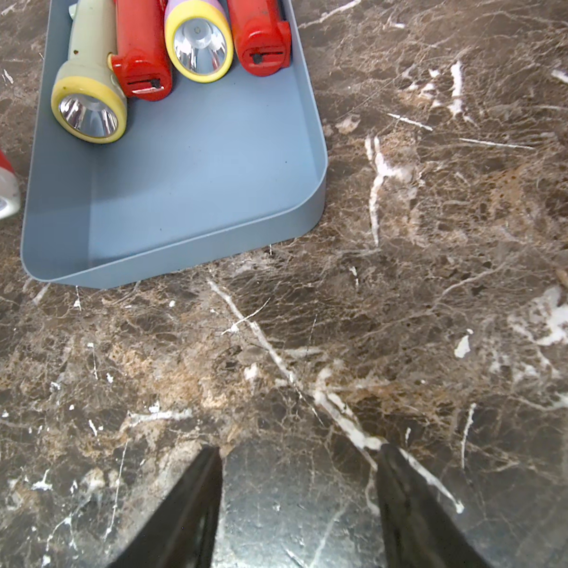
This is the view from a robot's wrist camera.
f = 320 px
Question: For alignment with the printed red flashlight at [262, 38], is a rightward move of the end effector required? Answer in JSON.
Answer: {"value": false}

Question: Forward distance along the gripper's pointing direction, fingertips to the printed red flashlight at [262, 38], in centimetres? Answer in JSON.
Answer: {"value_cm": 19.1}

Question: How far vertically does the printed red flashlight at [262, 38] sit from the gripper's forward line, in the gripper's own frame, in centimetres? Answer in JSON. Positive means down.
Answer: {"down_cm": -12.8}

